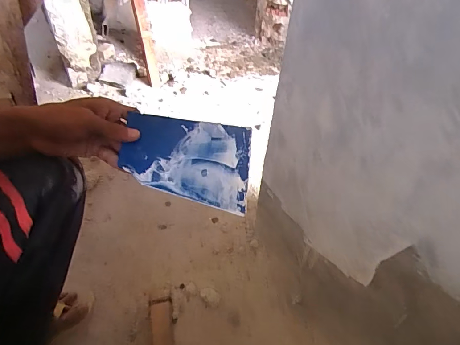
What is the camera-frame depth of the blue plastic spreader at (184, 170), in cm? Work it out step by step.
Opposite edges: (118, 154), (248, 172)
Physical size parallel to the image plane ≈ 14.9 cm
Apparent size = √((248 − 118)² + (172 − 154)²) = 131 px
Focal length ≈ 330 px
Distance = focal length × physical size / apparent size = 330 × 14.9 / 131 = 37.5 cm
